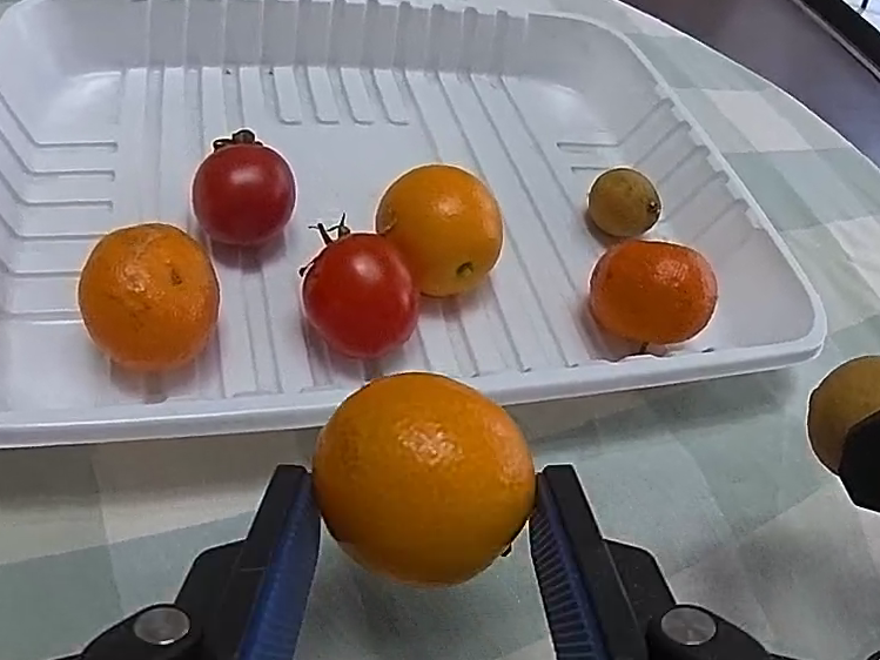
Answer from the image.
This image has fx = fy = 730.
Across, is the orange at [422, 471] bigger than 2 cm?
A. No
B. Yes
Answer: B
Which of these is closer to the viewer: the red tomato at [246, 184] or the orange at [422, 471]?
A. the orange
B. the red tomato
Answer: A
